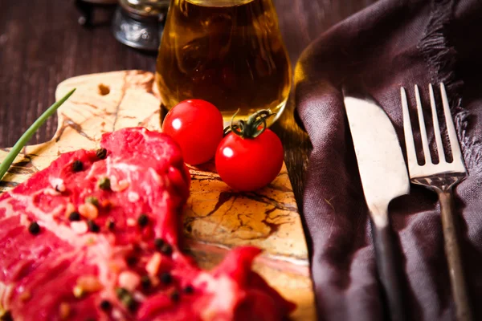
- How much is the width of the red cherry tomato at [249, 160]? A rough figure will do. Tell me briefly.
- That'd be about 3 cm.
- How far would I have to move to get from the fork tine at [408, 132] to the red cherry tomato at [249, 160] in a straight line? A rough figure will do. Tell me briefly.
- I get 9 cm.
